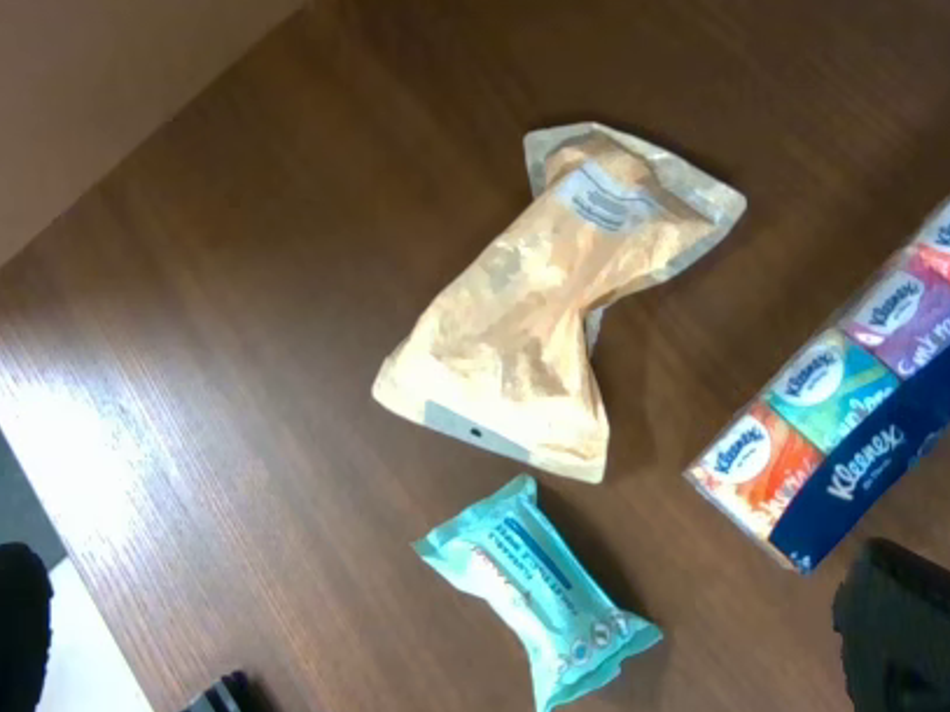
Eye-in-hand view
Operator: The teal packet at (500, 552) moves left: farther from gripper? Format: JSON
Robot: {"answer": false}
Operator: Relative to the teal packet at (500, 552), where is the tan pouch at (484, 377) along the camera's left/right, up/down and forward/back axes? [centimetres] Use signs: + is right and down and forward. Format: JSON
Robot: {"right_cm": -0.8, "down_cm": -9.2, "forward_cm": 3.4}
